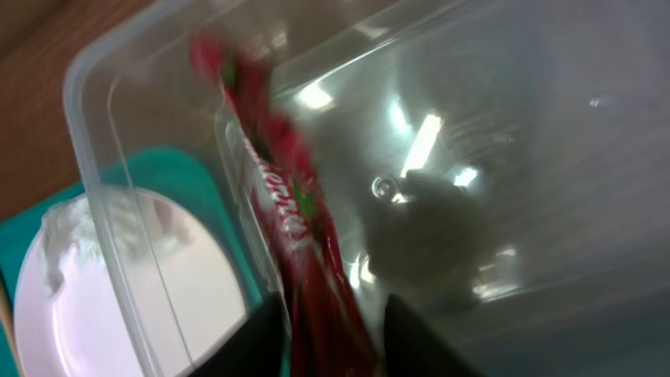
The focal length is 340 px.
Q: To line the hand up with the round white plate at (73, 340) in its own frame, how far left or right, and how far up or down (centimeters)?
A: Move the gripper 19.6cm left and 14.0cm down.
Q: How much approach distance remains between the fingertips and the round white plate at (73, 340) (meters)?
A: Something like 0.110m.
